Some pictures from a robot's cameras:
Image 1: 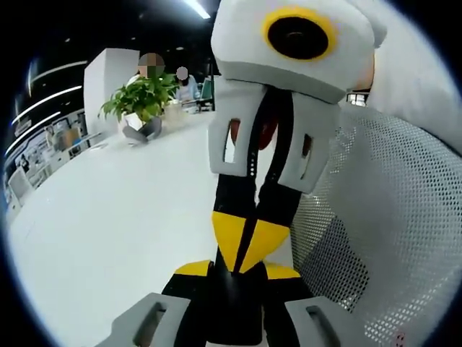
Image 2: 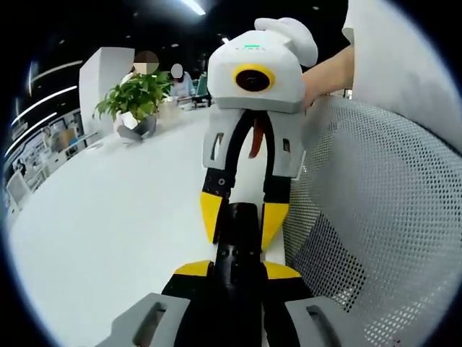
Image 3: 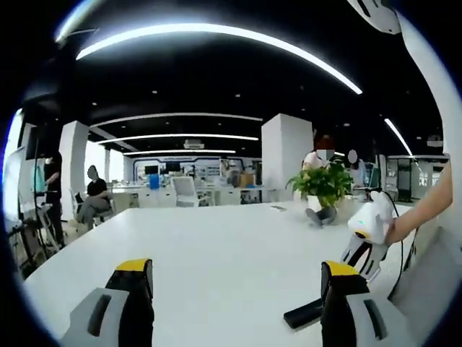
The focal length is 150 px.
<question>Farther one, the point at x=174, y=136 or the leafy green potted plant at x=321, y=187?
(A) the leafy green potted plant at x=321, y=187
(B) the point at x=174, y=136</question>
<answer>(B) the point at x=174, y=136</answer>
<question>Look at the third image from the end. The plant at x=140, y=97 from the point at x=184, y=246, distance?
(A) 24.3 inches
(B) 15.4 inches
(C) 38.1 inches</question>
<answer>(A) 24.3 inches</answer>
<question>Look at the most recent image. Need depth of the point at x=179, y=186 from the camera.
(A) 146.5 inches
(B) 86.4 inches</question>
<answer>(B) 86.4 inches</answer>
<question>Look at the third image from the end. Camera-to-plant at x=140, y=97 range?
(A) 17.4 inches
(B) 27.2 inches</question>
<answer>(A) 17.4 inches</answer>
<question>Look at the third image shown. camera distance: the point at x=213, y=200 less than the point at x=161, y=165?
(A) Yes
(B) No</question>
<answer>(A) Yes</answer>
